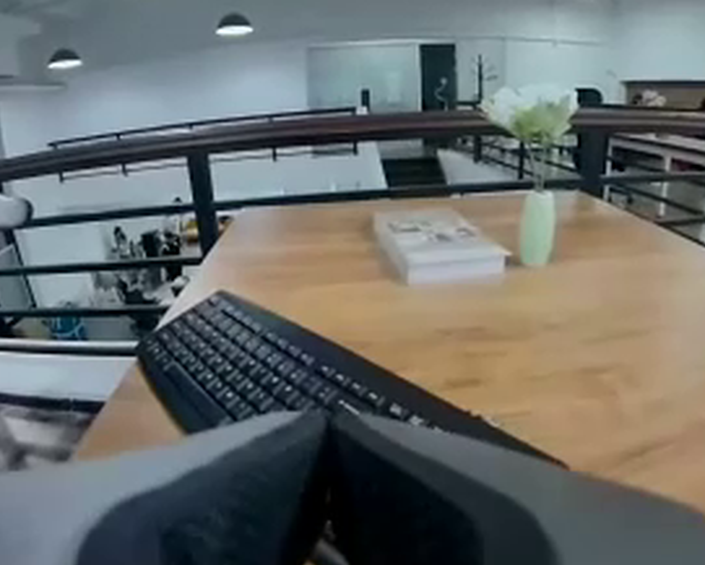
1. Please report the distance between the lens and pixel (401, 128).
I'd say 1076 millimeters.
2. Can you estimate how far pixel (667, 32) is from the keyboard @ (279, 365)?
The distance is about 7176 millimeters.
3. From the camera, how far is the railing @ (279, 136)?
1061 millimeters or so.
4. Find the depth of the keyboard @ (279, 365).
The depth is 385 millimeters.
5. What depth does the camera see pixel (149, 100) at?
Approximately 5388 millimeters.
